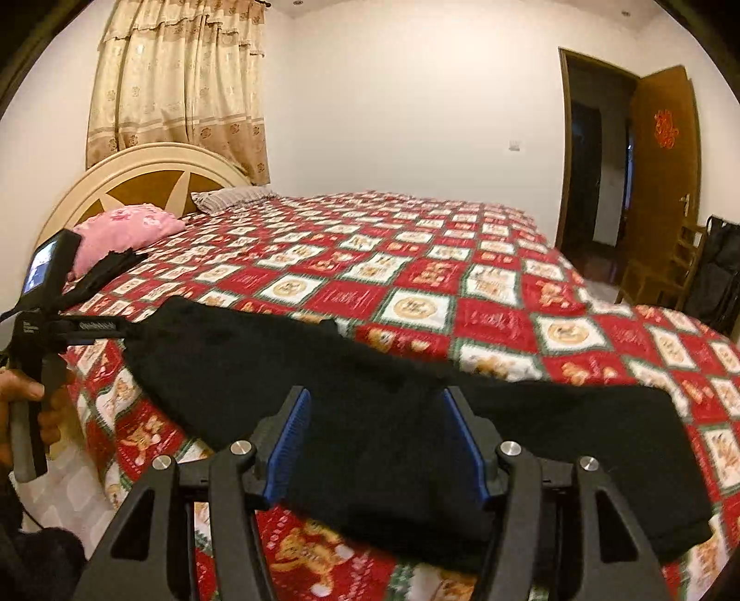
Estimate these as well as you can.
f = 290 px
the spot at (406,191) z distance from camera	212 centimeters
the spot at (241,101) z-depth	153 centimeters
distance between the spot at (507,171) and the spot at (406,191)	85 centimeters
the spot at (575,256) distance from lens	260 centimeters
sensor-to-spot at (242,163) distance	181 centimeters
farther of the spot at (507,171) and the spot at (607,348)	the spot at (507,171)
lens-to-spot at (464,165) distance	192 centimeters
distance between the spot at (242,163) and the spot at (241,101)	53 centimeters
